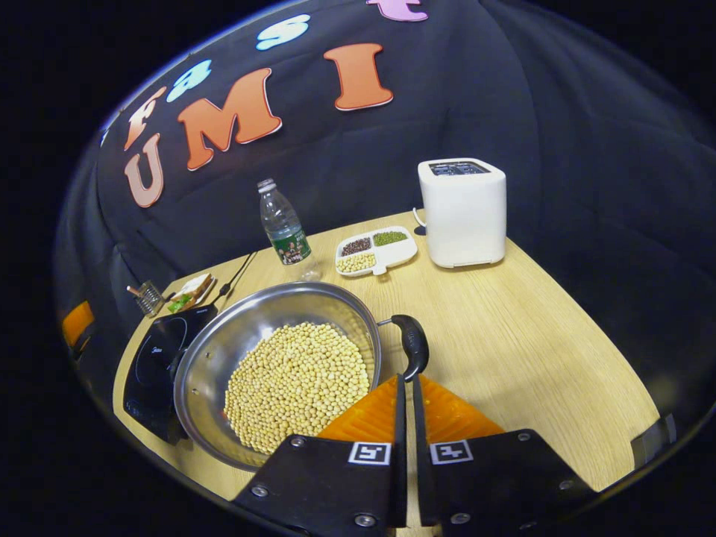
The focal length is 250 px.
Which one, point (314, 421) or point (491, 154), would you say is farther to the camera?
point (491, 154)

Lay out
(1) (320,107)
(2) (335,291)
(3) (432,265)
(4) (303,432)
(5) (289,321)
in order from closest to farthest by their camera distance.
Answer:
1. (4) (303,432)
2. (2) (335,291)
3. (5) (289,321)
4. (3) (432,265)
5. (1) (320,107)

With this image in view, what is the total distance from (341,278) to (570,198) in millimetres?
697

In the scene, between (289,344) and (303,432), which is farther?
(289,344)

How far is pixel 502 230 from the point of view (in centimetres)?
30.2

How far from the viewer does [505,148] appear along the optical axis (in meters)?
0.542

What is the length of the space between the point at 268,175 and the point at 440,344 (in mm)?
685

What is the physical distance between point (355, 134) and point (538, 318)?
2.198 feet

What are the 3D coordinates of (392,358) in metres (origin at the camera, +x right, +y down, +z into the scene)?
(0.037, 0.118, 0.257)

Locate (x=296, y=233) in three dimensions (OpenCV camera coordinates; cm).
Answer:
(-10.8, -6.8, 40.2)

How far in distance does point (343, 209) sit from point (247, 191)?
1.055ft

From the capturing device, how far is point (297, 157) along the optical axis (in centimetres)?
62.3

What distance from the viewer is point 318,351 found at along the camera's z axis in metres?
0.284

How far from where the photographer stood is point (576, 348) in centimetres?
16.3

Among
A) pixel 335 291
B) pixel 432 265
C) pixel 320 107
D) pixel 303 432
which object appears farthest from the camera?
pixel 320 107

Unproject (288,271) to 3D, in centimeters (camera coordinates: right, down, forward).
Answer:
(-13.3, 0.5, 43.9)

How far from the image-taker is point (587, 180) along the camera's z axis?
0.384 meters

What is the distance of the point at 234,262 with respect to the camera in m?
0.712

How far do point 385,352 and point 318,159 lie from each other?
24.27 inches

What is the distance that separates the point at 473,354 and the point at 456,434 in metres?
0.176

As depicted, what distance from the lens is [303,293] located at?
31.7 cm

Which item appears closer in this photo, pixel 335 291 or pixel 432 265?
pixel 335 291

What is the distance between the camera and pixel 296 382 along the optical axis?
0.819 feet
